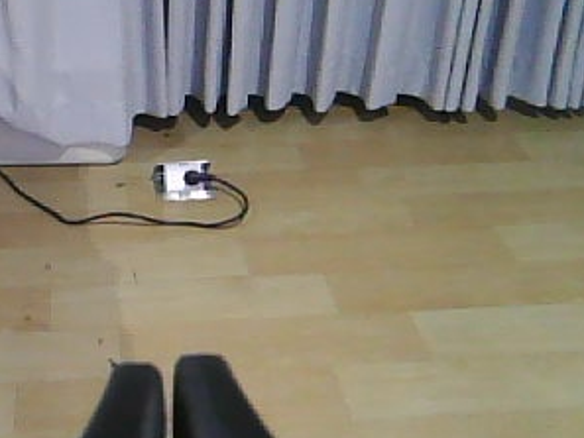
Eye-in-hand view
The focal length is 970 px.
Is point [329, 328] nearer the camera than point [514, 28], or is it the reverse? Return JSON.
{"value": "point [329, 328]"}
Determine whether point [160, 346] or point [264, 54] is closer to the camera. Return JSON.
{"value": "point [160, 346]"}
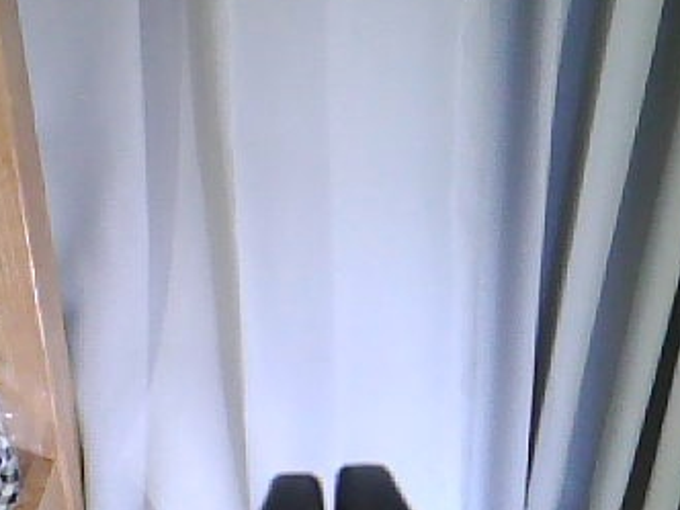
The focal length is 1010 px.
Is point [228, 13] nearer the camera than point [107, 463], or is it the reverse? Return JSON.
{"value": "point [228, 13]"}
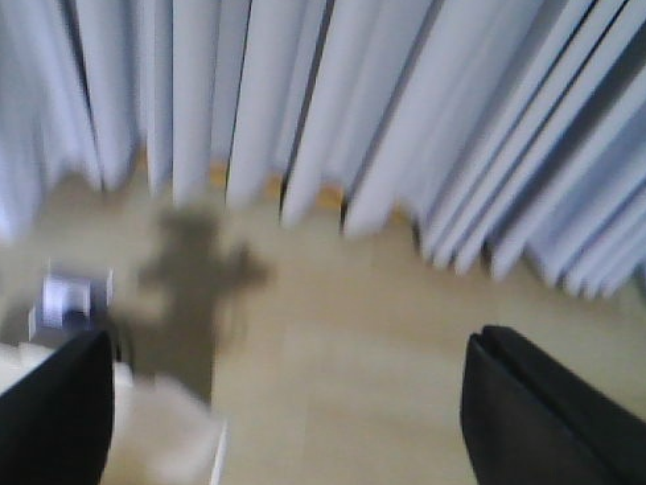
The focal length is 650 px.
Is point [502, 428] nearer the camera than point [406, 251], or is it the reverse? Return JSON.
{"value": "point [502, 428]"}
